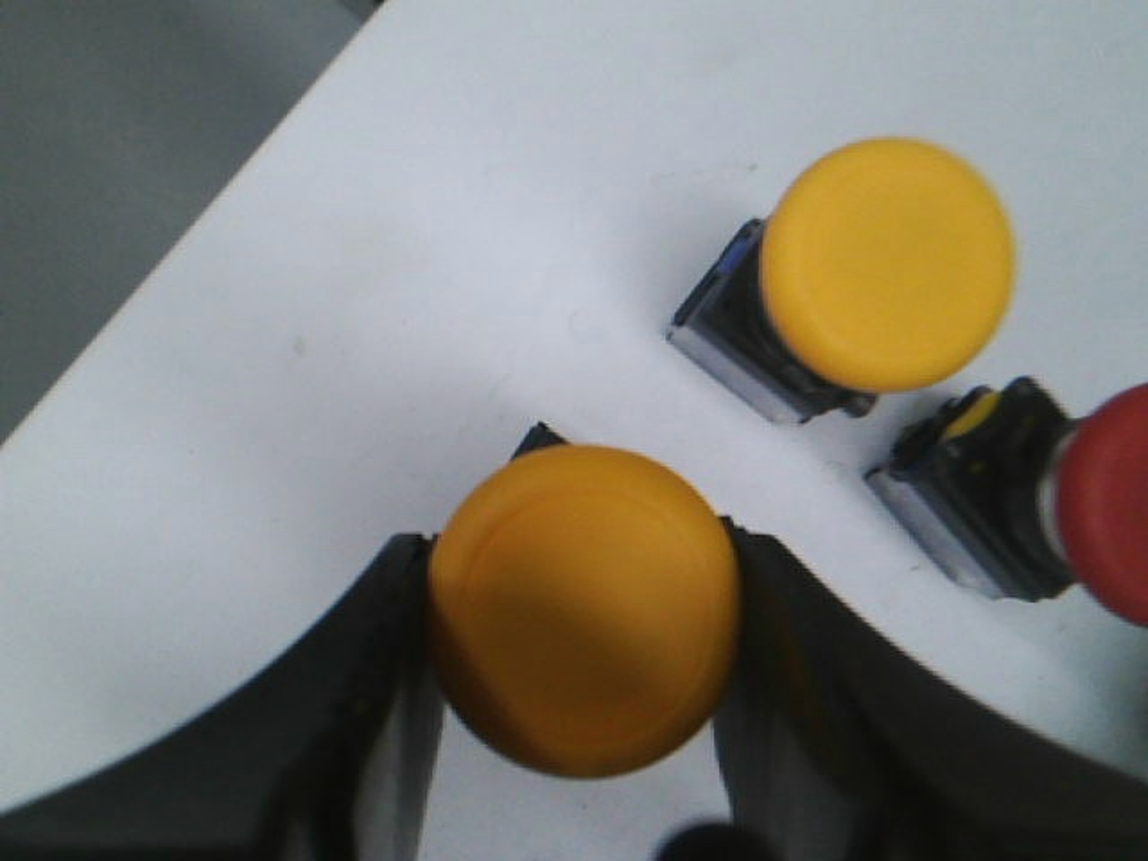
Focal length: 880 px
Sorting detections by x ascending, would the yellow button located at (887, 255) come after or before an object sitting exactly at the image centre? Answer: after
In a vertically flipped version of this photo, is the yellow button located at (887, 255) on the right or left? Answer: right
